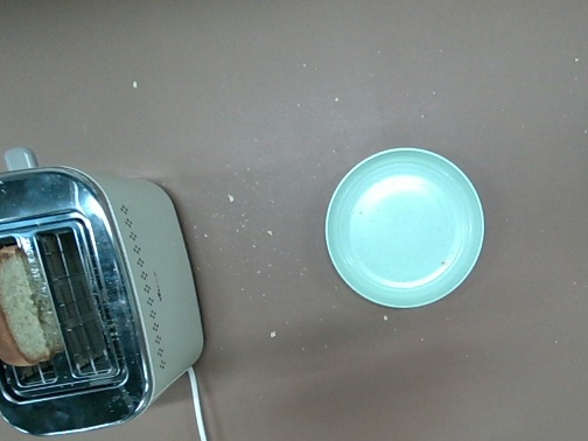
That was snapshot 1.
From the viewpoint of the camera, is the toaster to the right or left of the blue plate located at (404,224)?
Left
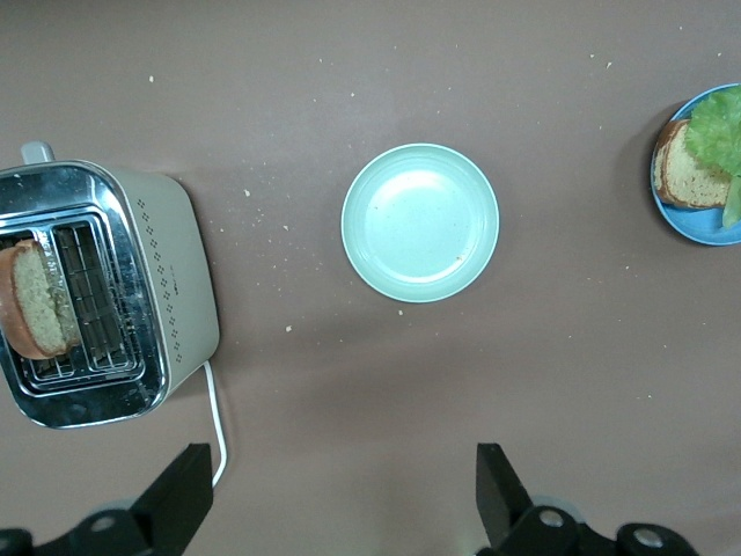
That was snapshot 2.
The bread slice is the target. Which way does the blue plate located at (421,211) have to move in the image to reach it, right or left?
Left
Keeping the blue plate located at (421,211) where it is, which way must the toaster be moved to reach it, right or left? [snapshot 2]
Right
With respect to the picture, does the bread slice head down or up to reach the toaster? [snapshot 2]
Up
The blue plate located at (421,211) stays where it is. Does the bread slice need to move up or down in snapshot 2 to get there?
Up
